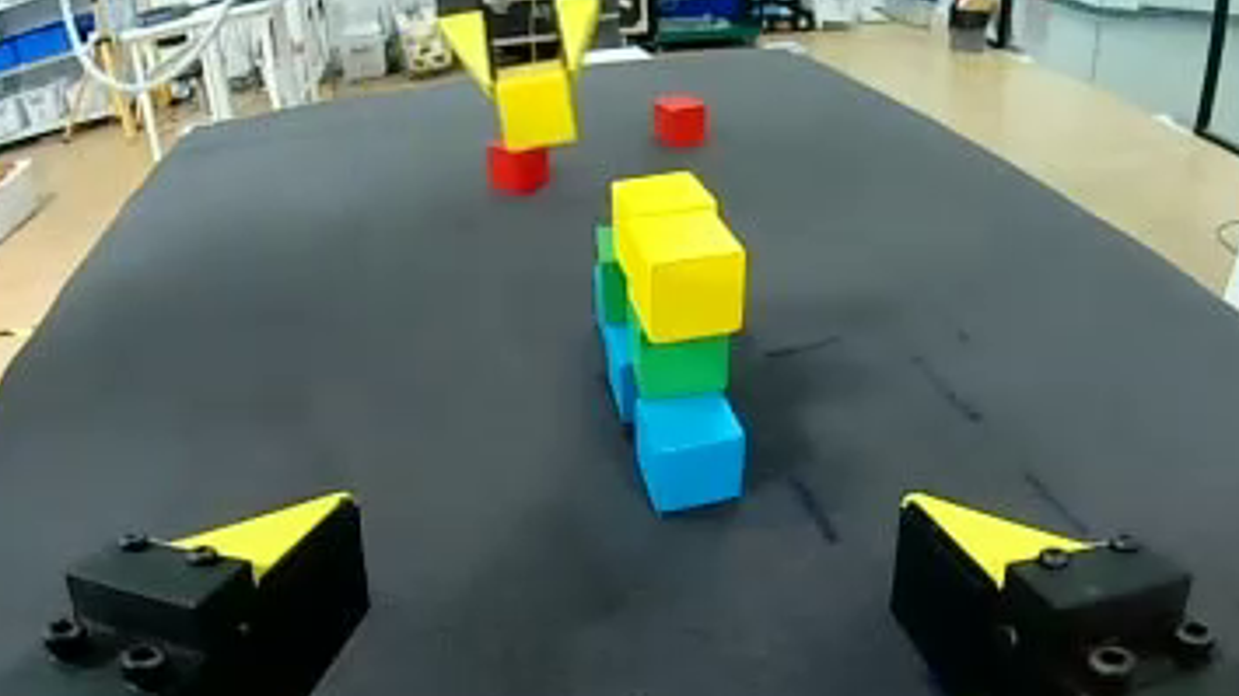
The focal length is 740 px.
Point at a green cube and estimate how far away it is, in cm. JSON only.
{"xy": [670, 368], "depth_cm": 24.3}
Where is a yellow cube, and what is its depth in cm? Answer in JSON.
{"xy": [684, 264], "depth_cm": 21.8}
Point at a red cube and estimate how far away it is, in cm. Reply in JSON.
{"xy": [684, 117], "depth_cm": 54.5}
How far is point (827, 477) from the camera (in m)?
0.252
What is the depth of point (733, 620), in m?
0.199
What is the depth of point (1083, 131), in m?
2.819
